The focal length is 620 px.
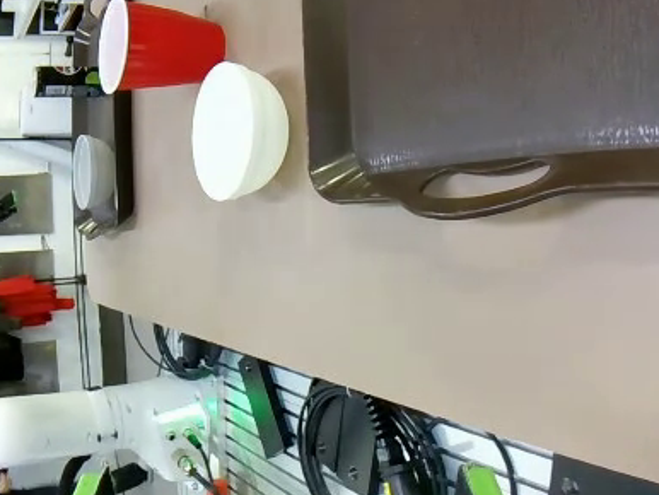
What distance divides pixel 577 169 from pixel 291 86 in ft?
0.93

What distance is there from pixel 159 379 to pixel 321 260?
636 mm

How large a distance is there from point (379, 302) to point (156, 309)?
464mm

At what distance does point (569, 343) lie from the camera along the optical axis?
0.29 meters

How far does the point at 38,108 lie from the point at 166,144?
3.61 metres

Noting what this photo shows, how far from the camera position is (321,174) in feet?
1.39

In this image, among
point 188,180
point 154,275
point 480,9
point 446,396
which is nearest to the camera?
point 480,9

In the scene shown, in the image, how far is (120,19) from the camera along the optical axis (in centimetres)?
54.0

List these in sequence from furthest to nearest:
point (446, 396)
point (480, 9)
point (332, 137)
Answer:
1. point (332, 137)
2. point (446, 396)
3. point (480, 9)

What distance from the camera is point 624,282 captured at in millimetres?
267

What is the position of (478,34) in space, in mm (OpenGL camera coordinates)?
(84, 119, -326)

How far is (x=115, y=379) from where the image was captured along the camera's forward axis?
164.79 inches

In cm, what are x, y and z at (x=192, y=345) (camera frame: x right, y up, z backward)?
(-22.4, -15.9, -98.8)

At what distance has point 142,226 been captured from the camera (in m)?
0.82

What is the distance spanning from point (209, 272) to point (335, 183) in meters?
0.27

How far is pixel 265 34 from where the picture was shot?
0.53m

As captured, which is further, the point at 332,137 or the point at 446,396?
the point at 332,137

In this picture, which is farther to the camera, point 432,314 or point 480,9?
point 432,314

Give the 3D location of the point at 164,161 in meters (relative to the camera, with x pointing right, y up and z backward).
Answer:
(-0.200, 0.108, -0.739)

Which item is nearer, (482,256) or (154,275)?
(482,256)

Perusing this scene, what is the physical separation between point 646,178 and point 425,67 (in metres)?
0.17

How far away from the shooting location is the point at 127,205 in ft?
2.78

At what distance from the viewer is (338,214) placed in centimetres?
45.1
